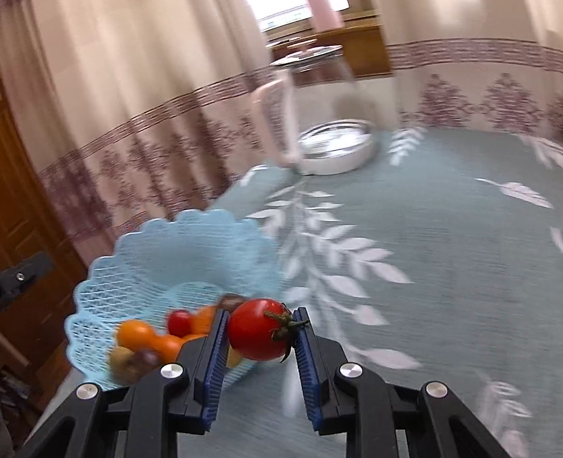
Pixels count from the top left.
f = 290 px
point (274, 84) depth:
36.6 cm.
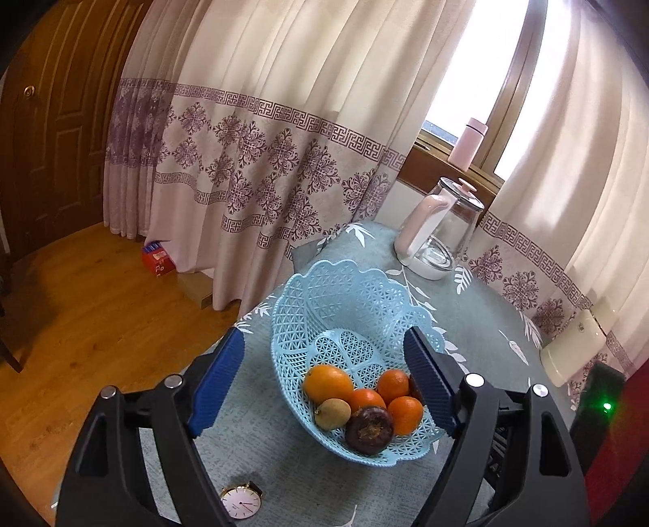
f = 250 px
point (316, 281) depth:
25.8 cm.
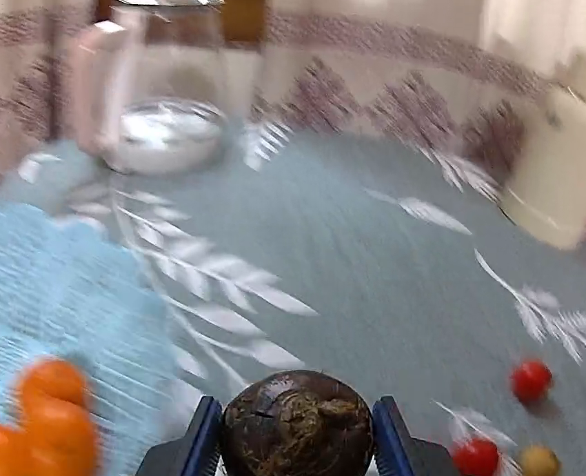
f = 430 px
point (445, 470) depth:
7.9 cm.
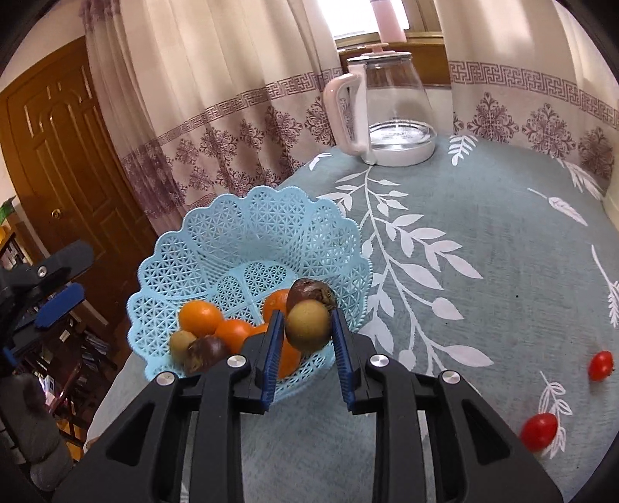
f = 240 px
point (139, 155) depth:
100.9 cm.
